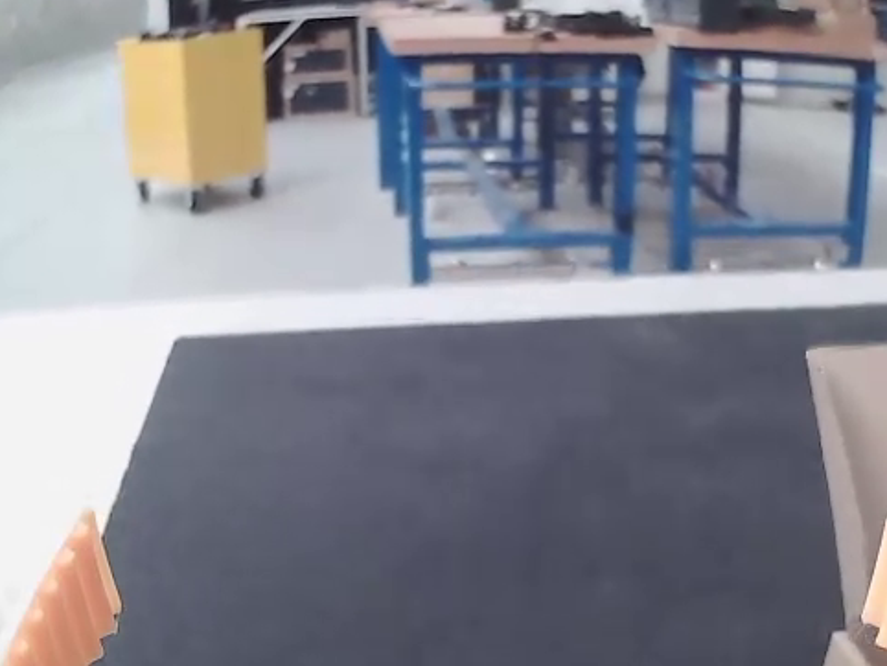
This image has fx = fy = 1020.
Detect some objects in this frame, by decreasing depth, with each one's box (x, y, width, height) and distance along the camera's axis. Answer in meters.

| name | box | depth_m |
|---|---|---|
| cardboard box | [317, 28, 34, 24] | 6.513 |
| yellow cart | [120, 28, 147, 184] | 4.270 |
| blue workbench | [664, 29, 216, 241] | 4.159 |
| blue workbench | [377, 13, 276, 272] | 2.763 |

